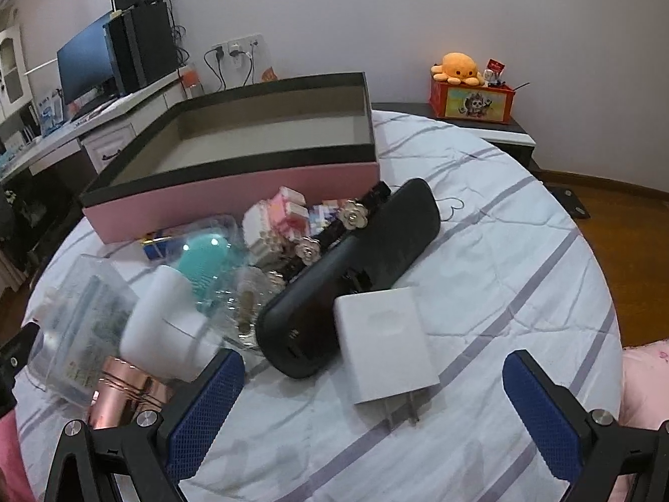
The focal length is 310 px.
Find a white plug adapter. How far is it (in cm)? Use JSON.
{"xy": [385, 343], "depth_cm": 13.6}
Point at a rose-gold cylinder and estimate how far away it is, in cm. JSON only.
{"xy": [127, 396], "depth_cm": 10.2}
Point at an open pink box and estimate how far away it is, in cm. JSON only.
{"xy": [237, 188], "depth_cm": 20.4}
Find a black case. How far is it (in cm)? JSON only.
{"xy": [358, 273], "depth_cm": 16.3}
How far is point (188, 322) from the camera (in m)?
0.135
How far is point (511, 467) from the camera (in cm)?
11.0
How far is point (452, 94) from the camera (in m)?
1.054
